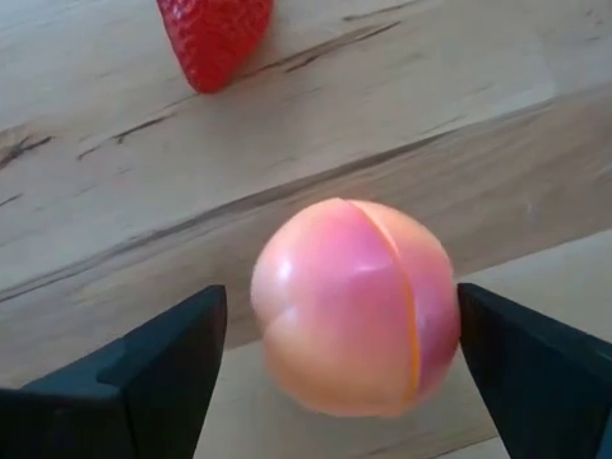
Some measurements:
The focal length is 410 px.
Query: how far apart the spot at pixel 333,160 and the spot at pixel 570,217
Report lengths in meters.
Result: Going straight from the spot at pixel 333,160 to the spot at pixel 570,217 covers 0.076 meters.
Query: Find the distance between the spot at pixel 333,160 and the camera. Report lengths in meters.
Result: The camera sees the spot at pixel 333,160 at a depth of 0.130 meters.
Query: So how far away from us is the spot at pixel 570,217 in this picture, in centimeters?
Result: Looking through the camera, the spot at pixel 570,217 is about 12.9 centimeters away.
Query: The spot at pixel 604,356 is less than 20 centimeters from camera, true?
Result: Yes.
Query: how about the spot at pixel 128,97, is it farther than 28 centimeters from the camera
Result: No.
